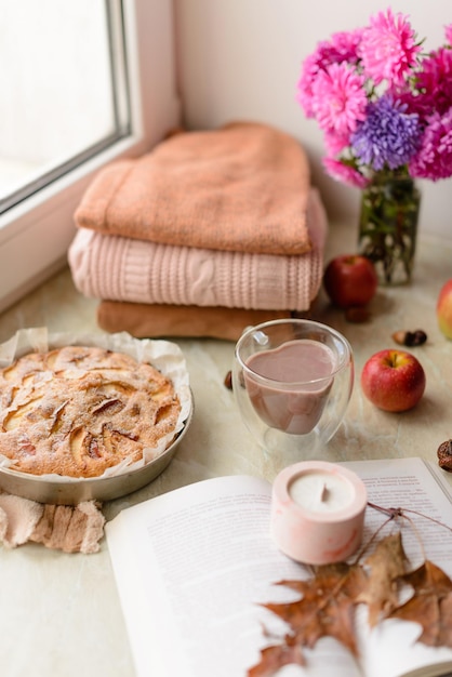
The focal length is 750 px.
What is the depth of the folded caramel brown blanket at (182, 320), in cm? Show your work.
Opposite edges: (99, 305), (289, 316)
Physical span ≈ 25.9 cm
Apparent span = sqrt((289 - 99)^2 + (316 - 305)^2) = 190 px
Depth = focal length * physical span / apparent span = 750 * 25.9 / 190 = 102.2 cm
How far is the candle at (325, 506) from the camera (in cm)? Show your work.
Opposite edges: (319, 461), (319, 565)
Physical span ≈ 9.6 cm
Apparent span = 565 - 461 = 104 px
Depth = focal length * physical span / apparent span = 750 * 9.6 / 104 = 69.2 cm
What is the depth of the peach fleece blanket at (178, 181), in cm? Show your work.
Opposite edges: (74, 215), (308, 227)
Physical span ≈ 31.9 cm
Apparent span = sqrt((308 - 74)^2 + (227 - 215)^2) = 234 px
Depth = focal length * physical span / apparent span = 750 * 31.9 / 234 = 102.2 cm
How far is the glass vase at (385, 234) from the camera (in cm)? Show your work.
Opposite edges: (395, 171), (384, 284)
Physical span ≈ 16.5 cm
Apparent span = sqrt((395 - 384)^2 + (284 - 171)^2) = 114 px
Depth = focal length * physical span / apparent span = 750 * 16.5 / 114 = 108.6 cm
